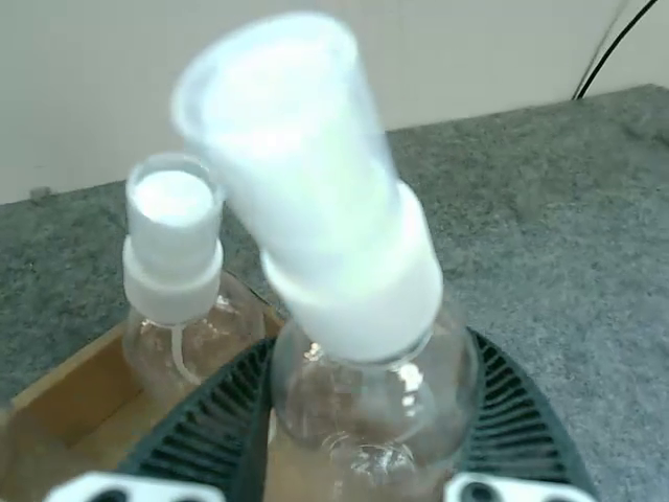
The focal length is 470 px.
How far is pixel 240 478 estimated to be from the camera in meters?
0.08

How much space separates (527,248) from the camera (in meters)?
0.28

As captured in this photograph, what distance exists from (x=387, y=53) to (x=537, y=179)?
0.13 meters

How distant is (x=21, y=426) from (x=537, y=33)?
0.36 metres

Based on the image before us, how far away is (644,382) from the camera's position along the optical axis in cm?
22.3

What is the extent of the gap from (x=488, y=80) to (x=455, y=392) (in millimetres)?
297

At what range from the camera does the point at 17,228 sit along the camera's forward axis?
275mm

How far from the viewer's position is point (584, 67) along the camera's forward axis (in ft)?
1.18

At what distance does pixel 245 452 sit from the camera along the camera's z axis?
0.09 metres

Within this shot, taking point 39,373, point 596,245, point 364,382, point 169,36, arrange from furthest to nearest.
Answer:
point 596,245, point 169,36, point 39,373, point 364,382

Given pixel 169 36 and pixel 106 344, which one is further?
pixel 169 36

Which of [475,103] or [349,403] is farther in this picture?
[475,103]

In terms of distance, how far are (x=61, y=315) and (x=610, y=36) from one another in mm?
402

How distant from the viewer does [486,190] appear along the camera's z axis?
0.31 meters

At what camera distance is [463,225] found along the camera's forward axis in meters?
0.29

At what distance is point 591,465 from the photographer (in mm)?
199

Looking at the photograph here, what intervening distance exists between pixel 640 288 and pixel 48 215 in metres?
0.34

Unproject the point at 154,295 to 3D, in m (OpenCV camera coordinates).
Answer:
(-0.044, 0.010, 0.107)

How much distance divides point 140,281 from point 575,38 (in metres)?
0.35

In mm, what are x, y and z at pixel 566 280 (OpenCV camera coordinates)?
(121, 16, 261)

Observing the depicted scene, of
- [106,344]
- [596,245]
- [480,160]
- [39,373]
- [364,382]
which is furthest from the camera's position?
[480,160]

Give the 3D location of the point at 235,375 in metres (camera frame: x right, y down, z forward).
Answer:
(-0.023, 0.026, 0.100)

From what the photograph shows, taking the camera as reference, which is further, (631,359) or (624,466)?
(631,359)
